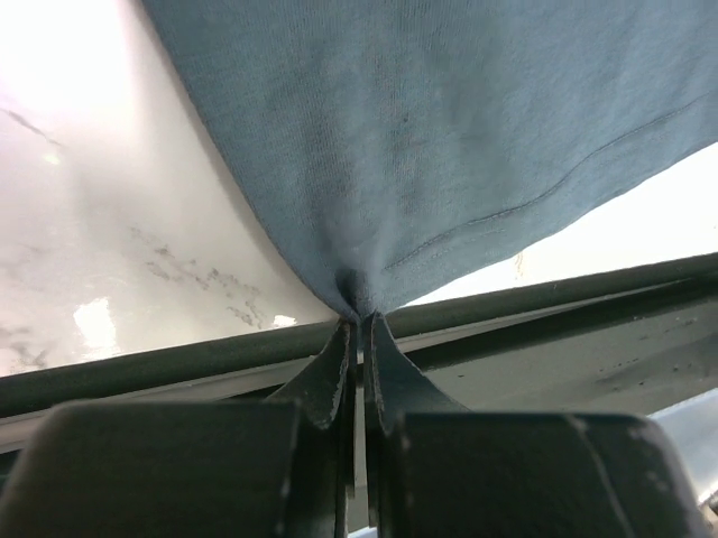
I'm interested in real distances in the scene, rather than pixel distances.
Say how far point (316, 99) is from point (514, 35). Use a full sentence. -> A string stretched from point (316, 99) to point (514, 35) would measure 5.6 cm.
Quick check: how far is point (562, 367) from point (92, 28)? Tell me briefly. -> The straight-line distance between point (562, 367) and point (92, 28) is 23.6 cm.
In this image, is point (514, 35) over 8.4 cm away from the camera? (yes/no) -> Yes.
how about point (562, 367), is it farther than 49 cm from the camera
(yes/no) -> No.
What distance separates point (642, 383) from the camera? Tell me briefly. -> The camera sees point (642, 383) at a depth of 28.9 cm.
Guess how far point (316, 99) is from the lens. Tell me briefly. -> Point (316, 99) lies at roughly 10.4 cm from the camera.
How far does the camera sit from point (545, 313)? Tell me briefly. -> Measured from the camera, point (545, 313) is 20.2 cm away.
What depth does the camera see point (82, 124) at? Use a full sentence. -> Seen from the camera, point (82, 124) lies at a depth of 8.6 cm.
